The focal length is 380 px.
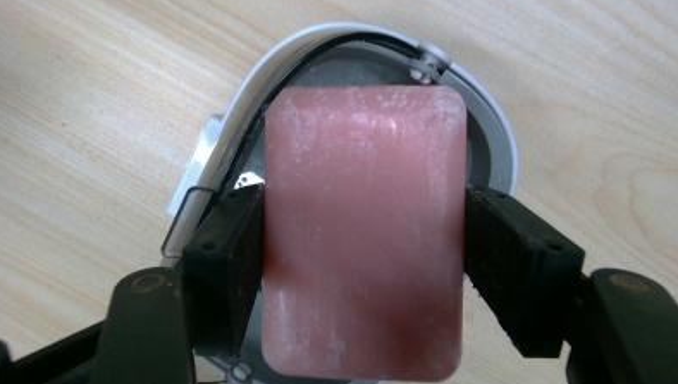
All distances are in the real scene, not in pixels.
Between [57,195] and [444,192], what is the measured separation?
0.563 feet

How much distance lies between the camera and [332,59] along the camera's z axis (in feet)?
0.36

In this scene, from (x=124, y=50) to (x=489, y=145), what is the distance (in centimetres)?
14.5

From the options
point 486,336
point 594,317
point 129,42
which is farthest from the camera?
point 486,336

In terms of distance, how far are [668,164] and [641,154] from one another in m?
0.01

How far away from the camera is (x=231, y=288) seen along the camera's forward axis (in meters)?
0.07

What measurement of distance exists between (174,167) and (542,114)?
0.15 m

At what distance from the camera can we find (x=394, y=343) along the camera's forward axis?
0.292 feet

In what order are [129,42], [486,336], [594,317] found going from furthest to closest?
[486,336] > [129,42] > [594,317]

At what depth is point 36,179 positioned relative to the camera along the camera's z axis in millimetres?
164

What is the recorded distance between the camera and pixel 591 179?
0.509ft

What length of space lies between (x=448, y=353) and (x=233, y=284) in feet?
0.17

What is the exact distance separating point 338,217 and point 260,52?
0.296ft

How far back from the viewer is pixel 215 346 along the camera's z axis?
0.07 metres

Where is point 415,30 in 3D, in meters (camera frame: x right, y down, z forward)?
(0.029, -0.062, 0.143)

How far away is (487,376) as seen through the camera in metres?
0.18

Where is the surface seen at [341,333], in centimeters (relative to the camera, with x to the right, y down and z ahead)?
(0.1, 3.4, 8.9)

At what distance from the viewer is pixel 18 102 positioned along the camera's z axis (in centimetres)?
15.5

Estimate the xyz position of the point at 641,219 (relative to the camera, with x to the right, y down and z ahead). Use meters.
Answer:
(0.126, 0.011, 0.158)

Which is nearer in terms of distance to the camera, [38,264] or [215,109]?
[215,109]

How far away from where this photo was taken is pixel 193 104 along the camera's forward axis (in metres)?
0.15

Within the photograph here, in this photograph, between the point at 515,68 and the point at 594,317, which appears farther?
the point at 515,68
